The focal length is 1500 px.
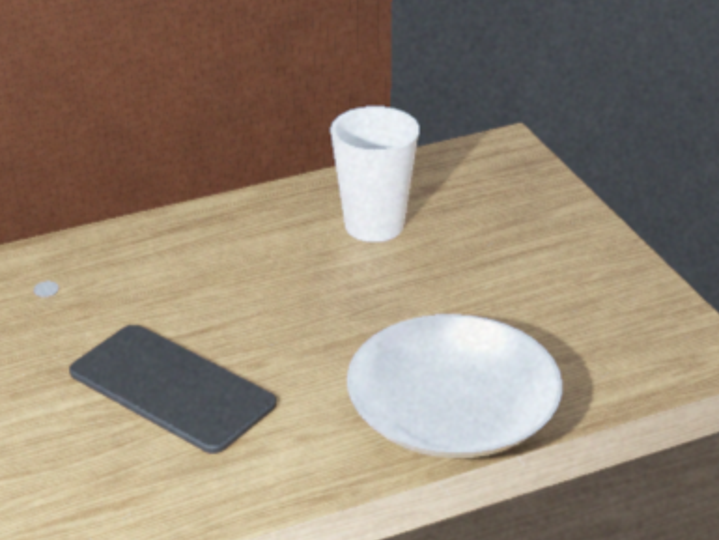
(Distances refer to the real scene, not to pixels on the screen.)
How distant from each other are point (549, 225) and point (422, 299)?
155mm

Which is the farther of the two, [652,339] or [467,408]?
[652,339]

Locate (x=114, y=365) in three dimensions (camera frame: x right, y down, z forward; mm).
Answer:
(-186, 72, 1133)

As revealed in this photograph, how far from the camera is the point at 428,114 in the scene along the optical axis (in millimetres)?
2857

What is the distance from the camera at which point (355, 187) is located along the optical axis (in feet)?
4.087

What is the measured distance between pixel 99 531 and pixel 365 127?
0.443m

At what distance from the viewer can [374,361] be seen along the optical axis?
3.657ft

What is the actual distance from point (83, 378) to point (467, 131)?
1.765 m

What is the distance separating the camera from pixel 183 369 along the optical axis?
3.704 ft

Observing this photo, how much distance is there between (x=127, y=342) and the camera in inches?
45.47

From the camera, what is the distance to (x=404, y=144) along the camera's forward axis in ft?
4.015

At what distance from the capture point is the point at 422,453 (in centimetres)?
103.3

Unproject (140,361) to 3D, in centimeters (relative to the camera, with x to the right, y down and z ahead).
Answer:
(-16.6, 7.0, 113.6)

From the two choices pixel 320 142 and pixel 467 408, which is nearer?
pixel 467 408

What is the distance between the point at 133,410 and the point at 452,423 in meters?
0.235

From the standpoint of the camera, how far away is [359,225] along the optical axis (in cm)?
127.2
